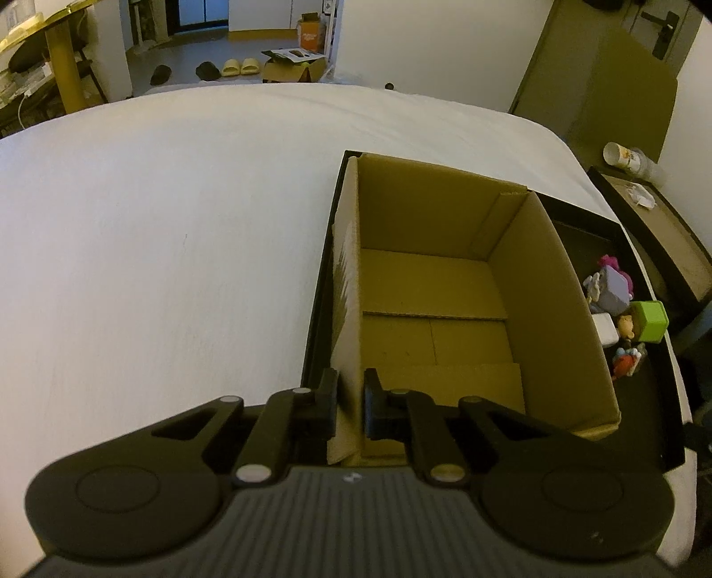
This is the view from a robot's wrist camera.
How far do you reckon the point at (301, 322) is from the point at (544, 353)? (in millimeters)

187 millimetres

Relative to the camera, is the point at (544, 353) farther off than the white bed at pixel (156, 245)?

no

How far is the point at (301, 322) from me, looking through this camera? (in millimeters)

257 millimetres

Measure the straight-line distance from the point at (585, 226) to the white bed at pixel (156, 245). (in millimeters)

533 millimetres

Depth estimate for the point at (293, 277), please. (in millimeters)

278 millimetres

